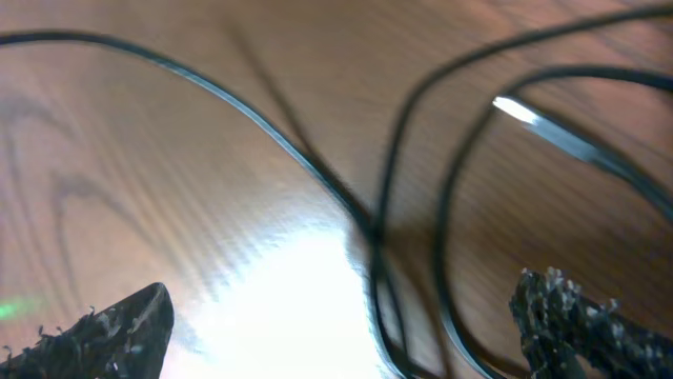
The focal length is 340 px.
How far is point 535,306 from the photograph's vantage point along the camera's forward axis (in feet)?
0.27

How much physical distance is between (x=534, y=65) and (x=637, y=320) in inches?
3.79

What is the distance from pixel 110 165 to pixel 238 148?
0.09m

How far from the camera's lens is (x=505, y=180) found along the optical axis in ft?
0.43

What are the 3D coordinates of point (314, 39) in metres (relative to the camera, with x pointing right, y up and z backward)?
(-0.009, 0.072, -0.165)

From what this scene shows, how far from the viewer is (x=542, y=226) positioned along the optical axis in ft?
0.41

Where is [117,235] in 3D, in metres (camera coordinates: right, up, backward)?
(-0.129, -0.028, -0.203)

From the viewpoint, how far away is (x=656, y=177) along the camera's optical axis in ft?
0.38

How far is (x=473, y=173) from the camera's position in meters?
0.14

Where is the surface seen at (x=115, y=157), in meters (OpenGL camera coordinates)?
(-0.134, 0.019, -0.209)

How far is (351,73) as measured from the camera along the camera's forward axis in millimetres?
157

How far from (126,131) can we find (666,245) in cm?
26.0

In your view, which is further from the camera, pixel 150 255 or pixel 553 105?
pixel 150 255

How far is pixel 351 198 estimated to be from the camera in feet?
0.50

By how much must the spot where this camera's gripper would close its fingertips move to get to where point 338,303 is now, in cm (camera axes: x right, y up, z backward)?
(0.2, -1.6, -5.6)

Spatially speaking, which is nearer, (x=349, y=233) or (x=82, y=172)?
(x=349, y=233)

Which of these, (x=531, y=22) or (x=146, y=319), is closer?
(x=146, y=319)

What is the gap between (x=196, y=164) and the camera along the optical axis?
0.18m

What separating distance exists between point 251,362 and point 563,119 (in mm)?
170

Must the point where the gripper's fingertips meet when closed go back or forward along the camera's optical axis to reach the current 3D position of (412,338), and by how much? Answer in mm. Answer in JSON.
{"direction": "forward", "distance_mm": 44}

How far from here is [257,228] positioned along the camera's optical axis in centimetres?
16.9

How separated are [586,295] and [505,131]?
0.07 m

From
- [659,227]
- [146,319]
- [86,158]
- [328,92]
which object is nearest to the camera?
[146,319]

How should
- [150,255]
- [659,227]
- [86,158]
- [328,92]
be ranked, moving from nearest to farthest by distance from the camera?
1. [659,227]
2. [328,92]
3. [150,255]
4. [86,158]

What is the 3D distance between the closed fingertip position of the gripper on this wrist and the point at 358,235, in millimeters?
58

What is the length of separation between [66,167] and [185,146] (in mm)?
101

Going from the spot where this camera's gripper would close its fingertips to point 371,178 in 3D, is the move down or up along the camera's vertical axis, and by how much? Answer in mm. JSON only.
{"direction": "up", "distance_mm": 39}
